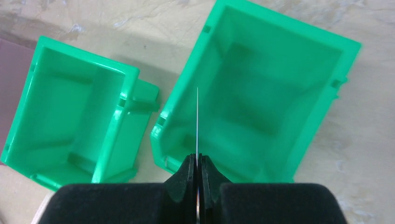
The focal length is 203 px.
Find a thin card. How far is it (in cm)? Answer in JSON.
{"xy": [197, 116], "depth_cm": 24.5}
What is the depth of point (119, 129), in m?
0.183
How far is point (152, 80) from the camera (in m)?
0.267
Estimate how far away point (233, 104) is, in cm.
24.4
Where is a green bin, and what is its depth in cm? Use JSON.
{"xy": [280, 56], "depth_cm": 21.6}
